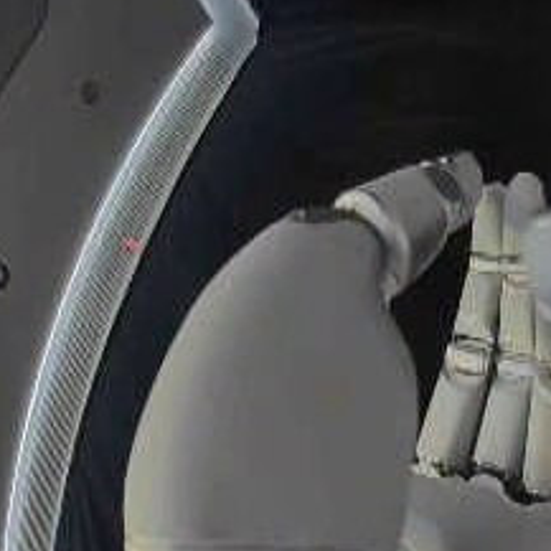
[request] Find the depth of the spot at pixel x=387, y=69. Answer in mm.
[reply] Roughly 973 mm
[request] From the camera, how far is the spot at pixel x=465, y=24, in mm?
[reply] Roughly 796 mm
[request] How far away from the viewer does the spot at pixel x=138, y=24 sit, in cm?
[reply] Roughly 159.4 cm
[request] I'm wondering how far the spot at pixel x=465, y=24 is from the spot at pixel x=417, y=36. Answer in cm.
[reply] Roughly 16.5 cm
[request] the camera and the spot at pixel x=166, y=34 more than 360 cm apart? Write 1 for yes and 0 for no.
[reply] 0
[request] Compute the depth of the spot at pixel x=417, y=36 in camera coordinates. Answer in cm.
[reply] Roughly 92.2 cm
